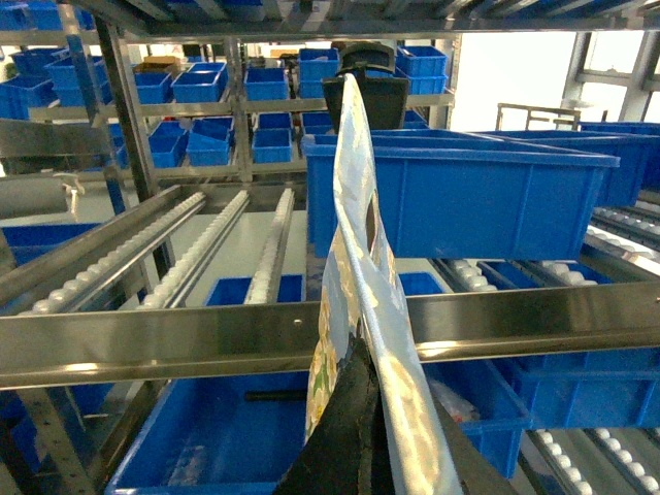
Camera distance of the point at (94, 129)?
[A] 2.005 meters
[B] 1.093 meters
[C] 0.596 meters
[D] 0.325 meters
B
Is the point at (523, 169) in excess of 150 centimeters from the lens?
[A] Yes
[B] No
B
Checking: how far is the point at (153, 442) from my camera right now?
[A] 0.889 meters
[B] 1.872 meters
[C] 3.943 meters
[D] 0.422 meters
A
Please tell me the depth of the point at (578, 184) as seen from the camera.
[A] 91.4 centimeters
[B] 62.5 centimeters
B
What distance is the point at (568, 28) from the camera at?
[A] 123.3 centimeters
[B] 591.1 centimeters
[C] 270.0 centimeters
A
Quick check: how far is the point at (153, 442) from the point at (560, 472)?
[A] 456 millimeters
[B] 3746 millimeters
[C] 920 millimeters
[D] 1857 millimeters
C
